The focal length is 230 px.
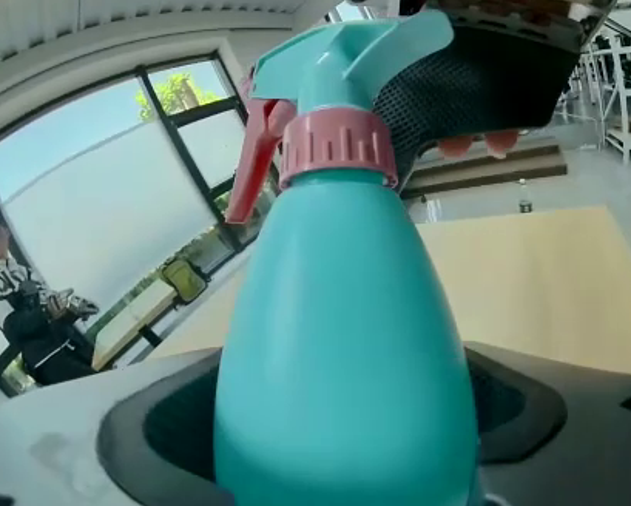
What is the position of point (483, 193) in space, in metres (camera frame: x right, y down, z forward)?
(1.686, -0.580, 1.944)

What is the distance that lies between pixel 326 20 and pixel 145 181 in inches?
157.83

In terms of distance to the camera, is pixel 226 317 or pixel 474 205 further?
pixel 474 205

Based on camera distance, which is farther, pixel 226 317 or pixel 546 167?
pixel 546 167

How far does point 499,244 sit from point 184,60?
320.9 centimetres

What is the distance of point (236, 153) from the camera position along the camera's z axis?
98.91 inches

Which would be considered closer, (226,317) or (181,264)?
(226,317)

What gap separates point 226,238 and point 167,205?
693mm

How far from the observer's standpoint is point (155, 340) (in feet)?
4.38

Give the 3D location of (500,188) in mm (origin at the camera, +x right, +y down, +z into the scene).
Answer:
(1854, -622, 1865)

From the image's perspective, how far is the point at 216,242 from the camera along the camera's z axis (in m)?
2.46

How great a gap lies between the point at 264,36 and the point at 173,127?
1717mm

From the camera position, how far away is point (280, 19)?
2.28 metres

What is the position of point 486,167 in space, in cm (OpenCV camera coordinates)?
(185.8, -91.6, 203.8)

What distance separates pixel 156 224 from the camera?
6.675 ft

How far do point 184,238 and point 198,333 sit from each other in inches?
76.36

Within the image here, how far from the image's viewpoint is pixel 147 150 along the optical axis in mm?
1894

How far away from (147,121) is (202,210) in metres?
1.08

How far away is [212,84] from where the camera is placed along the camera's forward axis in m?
2.23

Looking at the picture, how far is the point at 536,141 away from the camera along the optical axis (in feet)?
5.78

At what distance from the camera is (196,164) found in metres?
2.21
